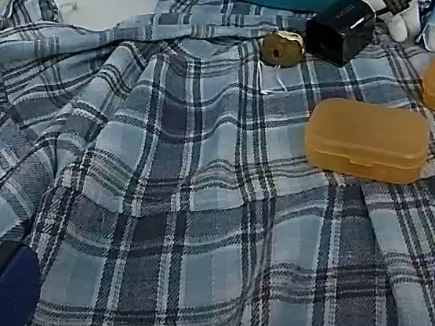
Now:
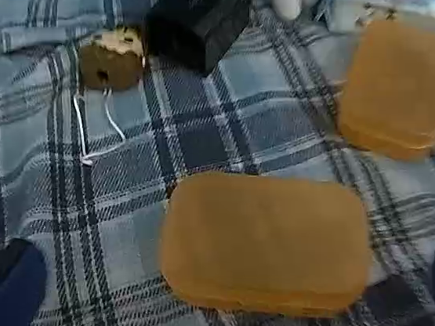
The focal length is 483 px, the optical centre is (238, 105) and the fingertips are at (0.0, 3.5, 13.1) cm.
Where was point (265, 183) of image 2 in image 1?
[369, 107]
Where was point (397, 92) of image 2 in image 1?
out of view
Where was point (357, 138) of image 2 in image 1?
[432, 103]
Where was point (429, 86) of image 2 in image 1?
out of view
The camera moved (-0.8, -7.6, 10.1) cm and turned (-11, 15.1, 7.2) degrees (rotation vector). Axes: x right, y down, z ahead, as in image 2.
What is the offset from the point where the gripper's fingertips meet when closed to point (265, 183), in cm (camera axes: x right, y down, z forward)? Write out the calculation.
Same point in image 1: (369, 107)
Lens distortion: small
Without the rotation = (369, 107) rotated by (11, -15.1, -7.2) degrees = (233, 6)
Disparity in y = 6 - 183 = -177 px
Pixels from centre = 6 - 105 = -99 px
Depth = (focal length × move down - pixels from centre × move ahead) / disparity = (483 × (-7.6) - (-99) × 10.1) / (-177) = (-3670.8 - (-999.9)) / (-177) = -2670.9 / (-177) = 15.1 cm
Right of the camera = (x - centre x) × depth / focal length = (265 - 238) × 15.1 / 483 = 0.8 cm
Down from the camera = (y - centre y) × depth / focal length = (183 - 105) × 15.1 / 483 = 2.4 cm
Offset = (right, down, depth) - fingertips = (0.8, 2.4, 15.1) - (0.0, 3.5, 13.1) = (0.8, -1.1, 2.0) cm
Between the fingers? no
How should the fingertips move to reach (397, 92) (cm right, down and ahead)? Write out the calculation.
Same point in image 1: out of view, so can't triangulate
Depth by eye ≈ 17.9 cm
Right of the camera ≈ 6.1 cm
Down from the camera ≈ -0.5 cm
Offset = (right, down, depth) - fingertips = (6.1, -0.5, 17.9) - (0.0, 3.5, 13.1) = (6.1, -4.0, 4.8) cm
Between the fingers? no
